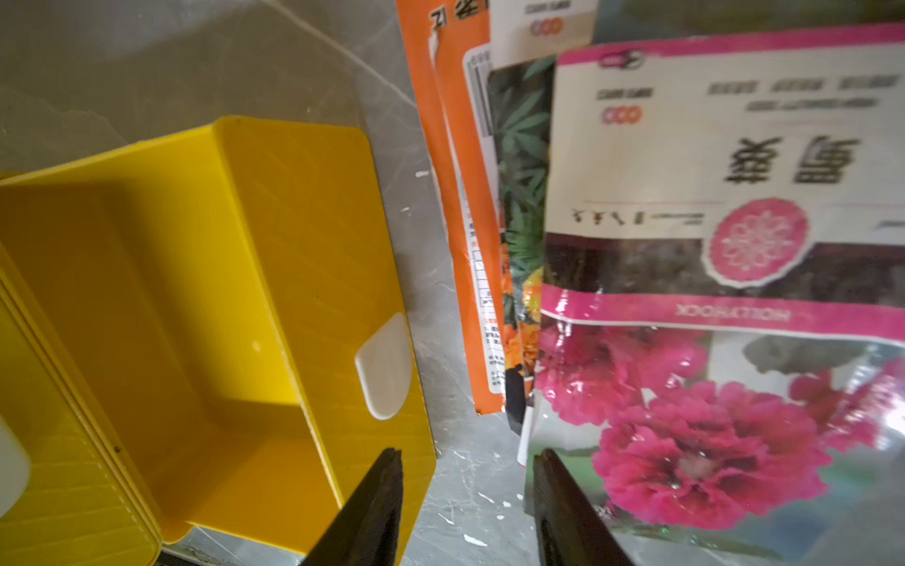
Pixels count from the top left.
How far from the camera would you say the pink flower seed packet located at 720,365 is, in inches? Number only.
4.1

